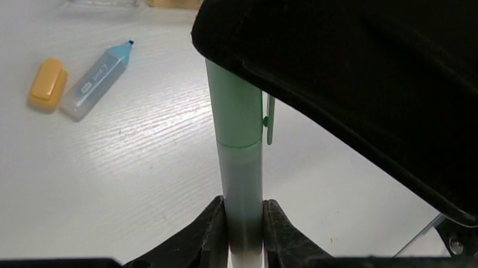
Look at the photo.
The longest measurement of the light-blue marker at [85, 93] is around 4.1 inches.
